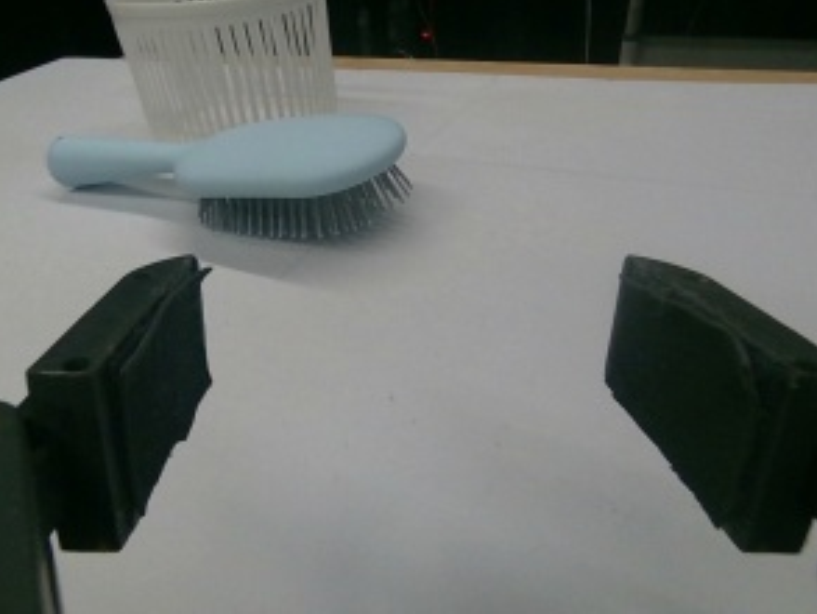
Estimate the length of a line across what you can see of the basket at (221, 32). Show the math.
Real size ≈ 11.7 cm
Opposite edges: (125, 55), (325, 15)
Apparent size = √((325 - 125)² + (55 - 15)²) = 204 px
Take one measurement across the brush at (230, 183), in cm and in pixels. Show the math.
Real size ≈ 4.9 cm
Opposite edges: (226, 131), (234, 231)
Apparent size = √((234 - 226)² + (231 - 131)²) = 100 px
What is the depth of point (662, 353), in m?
0.089
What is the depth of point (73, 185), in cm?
35.3
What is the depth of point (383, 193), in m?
0.299
